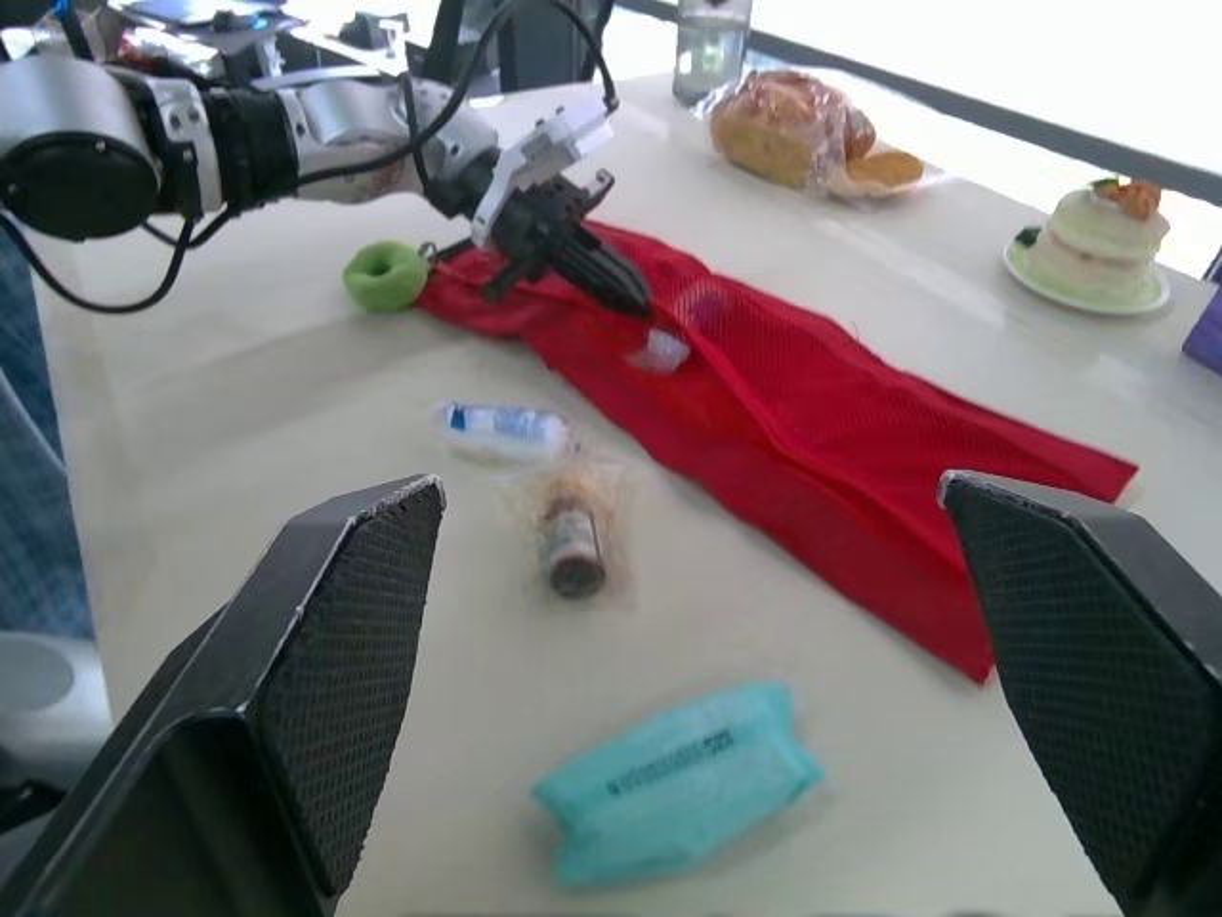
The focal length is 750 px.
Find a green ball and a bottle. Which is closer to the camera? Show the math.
Green ball: pixel (388, 272), depth ≈ 53.8 cm
Bottle: pixel (715, 27), depth ≈ 79.3 cm
Comparison: 53.8 < 79.3
Closer to the camera: green ball
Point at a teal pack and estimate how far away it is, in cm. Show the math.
Pixel: (659, 797)
Opposite edges: (563, 841), (795, 738)
Span in the image = √((795 - 563)² + (841 - 738)²) = 254 px
Real span ≈ 9.0 cm
Depth = focal length · real span / span in the image = 750 · 9.0 / 254 = 26.6 cm
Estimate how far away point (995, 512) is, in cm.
8.9
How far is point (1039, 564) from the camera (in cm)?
8.0
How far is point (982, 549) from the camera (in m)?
0.093
